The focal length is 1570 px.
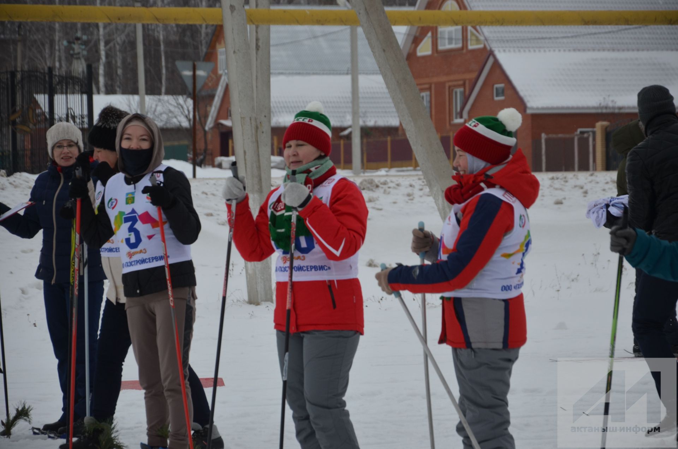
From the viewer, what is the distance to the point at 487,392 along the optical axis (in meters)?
6.37

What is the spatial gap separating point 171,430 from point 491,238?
242 centimetres

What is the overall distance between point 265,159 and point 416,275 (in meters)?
12.2

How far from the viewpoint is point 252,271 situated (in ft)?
59.7

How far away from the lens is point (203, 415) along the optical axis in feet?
28.8

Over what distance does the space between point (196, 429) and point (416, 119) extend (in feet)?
26.0

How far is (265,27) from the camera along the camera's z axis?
18781mm

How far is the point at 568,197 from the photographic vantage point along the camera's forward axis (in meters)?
38.1

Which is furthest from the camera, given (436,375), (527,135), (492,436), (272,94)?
(272,94)

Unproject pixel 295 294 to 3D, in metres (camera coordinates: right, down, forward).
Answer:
(-0.20, 0.31, 6.97)

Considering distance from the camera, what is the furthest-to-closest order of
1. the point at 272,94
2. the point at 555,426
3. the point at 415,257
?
the point at 272,94, the point at 415,257, the point at 555,426

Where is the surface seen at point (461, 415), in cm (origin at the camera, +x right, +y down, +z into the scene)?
(50, 78, 643)

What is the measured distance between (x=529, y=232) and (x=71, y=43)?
43159 mm

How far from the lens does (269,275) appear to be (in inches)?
728

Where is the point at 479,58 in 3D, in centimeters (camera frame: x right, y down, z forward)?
(601, -711, 6700)

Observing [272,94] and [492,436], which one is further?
[272,94]

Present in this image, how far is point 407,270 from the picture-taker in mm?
6473

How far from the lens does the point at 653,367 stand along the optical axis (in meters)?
8.62

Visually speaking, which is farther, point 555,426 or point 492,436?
point 555,426

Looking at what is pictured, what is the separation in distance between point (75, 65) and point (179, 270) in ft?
135

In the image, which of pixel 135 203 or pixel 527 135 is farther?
pixel 527 135

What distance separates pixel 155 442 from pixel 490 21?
466 inches

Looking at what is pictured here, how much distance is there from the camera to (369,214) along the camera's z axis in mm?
34750
